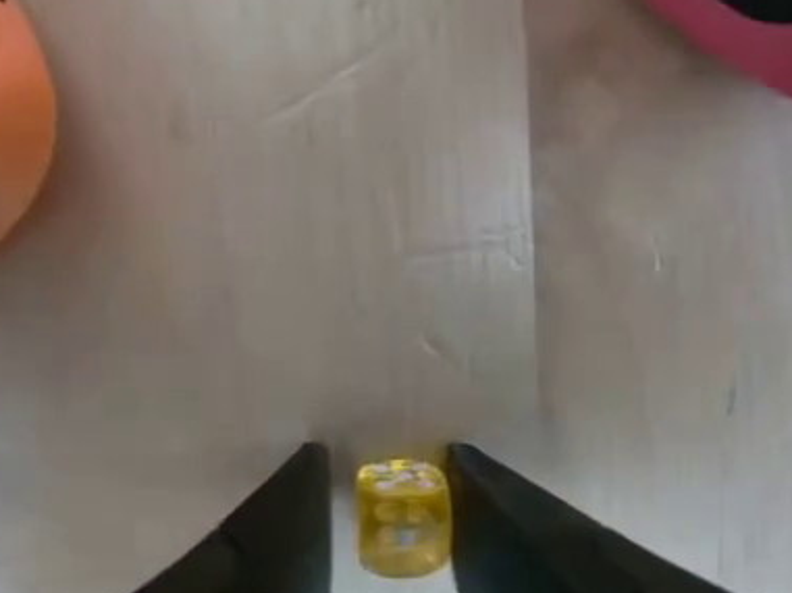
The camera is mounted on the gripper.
What gripper opening do I need for the small yellow die located at (402, 485)? (Unit: inches)

0.5 in

What's the range from the camera to the small yellow die located at (402, 485)? (Unit: inches)

3.7 in

